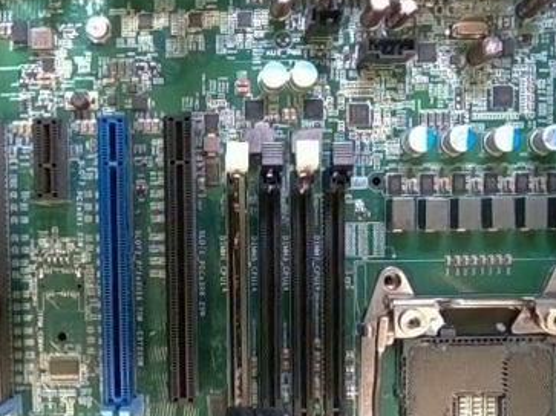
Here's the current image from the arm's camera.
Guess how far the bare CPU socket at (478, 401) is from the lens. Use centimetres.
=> 20.1 centimetres
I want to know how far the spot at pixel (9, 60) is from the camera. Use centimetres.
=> 19.2 centimetres
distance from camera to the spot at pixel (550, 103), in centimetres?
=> 20.9 centimetres
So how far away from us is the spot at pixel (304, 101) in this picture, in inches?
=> 7.9 inches
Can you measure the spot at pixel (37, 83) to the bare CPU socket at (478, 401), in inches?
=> 7.0 inches
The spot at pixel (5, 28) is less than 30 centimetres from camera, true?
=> yes
